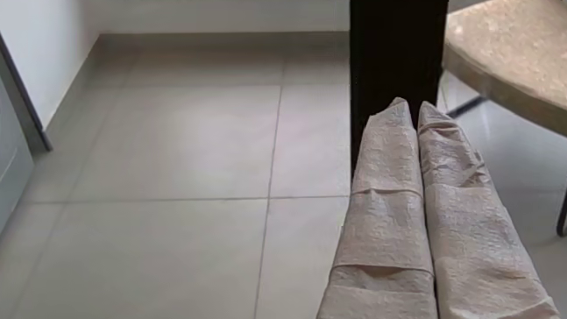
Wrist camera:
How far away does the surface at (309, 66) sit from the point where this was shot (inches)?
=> Roughly 86.0 inches from the viewpoint.
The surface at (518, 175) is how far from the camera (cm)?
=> It's roughly 165.5 centimeters from the lens.
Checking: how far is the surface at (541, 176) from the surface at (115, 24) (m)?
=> Around 1.683 meters, point to point.
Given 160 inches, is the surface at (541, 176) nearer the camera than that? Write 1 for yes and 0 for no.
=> 1
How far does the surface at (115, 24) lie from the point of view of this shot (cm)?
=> It's roughly 232.4 centimeters from the lens.
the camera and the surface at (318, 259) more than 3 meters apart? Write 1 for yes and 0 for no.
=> 0
